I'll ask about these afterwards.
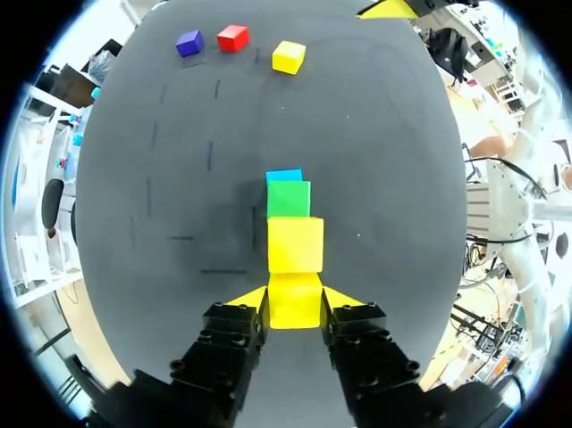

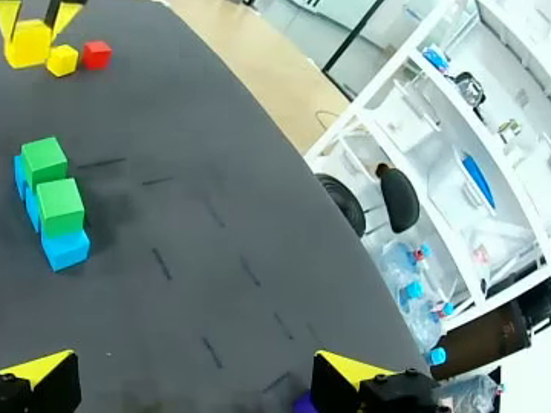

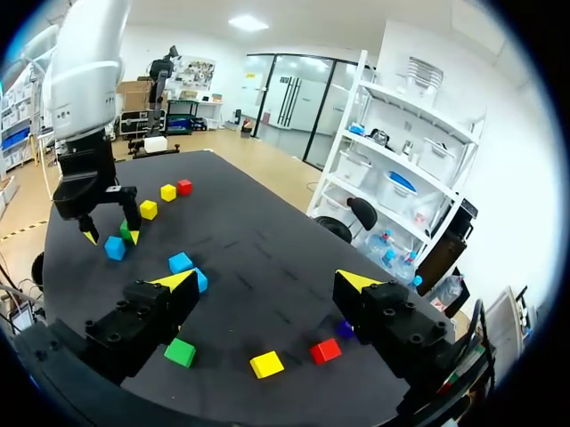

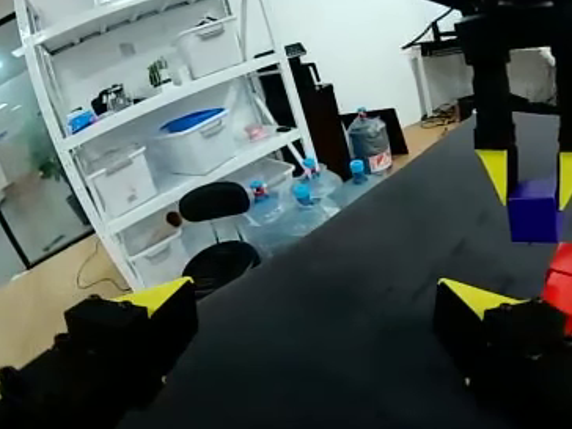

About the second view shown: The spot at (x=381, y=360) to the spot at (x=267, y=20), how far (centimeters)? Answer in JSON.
{"answer_cm": 378.6}

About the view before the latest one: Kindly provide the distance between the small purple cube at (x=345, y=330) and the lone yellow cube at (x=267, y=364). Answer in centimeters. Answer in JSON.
{"answer_cm": 14.6}

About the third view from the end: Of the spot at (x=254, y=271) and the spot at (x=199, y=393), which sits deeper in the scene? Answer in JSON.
{"answer": "spot at (x=254, y=271)"}

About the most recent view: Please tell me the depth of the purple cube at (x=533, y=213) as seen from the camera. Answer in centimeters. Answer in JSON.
{"answer_cm": 14.8}

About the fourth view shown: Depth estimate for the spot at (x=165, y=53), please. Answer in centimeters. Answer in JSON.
{"answer_cm": 154.6}

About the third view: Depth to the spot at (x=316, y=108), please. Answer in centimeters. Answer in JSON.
{"answer_cm": 306.4}

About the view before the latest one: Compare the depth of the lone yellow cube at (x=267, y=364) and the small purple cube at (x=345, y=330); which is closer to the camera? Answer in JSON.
{"answer": "lone yellow cube"}

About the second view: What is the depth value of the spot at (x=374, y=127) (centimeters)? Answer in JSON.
{"answer_cm": 144.8}

